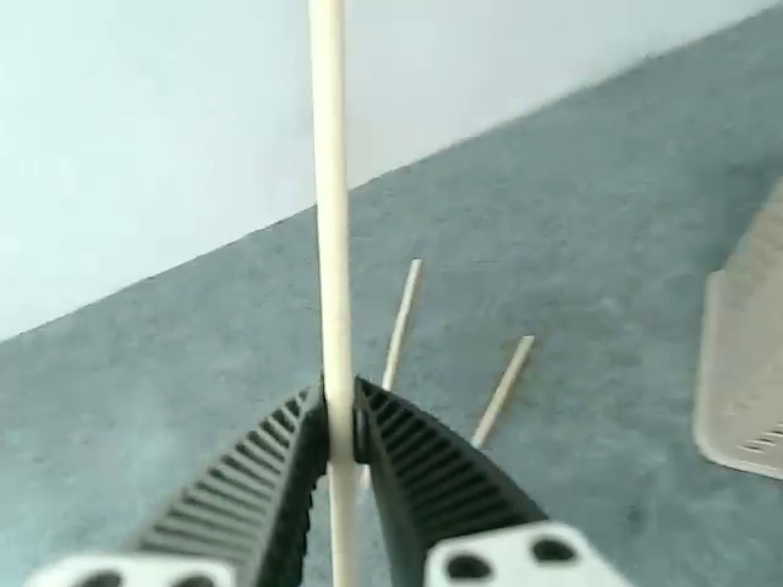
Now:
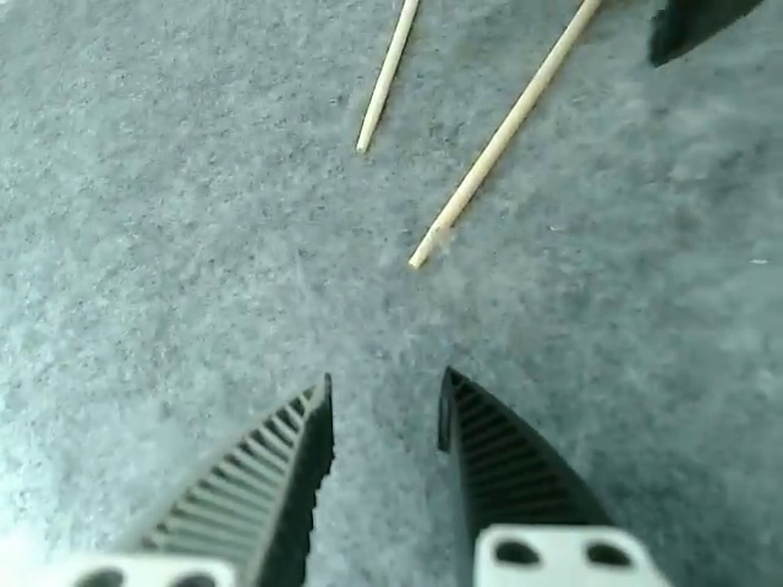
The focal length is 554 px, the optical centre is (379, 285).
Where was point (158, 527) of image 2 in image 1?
on the gripper
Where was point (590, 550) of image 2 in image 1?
on the gripper
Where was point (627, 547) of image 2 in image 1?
on the gripper
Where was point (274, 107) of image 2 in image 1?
hidden
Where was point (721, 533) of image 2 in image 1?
out of view
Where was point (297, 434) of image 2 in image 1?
on the gripper
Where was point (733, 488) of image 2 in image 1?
out of view
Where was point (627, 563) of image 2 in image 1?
on the gripper
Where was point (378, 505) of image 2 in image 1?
out of view
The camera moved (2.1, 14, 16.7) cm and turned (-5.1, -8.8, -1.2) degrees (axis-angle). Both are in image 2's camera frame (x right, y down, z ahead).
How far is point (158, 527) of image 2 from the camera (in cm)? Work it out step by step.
Same point in image 1: it moves with the camera, so can't triangulate
Estimated depth: about 8.2 cm
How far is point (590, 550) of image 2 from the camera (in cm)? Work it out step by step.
Same point in image 1: it moves with the camera, so can't triangulate
Estimated depth: about 7.4 cm
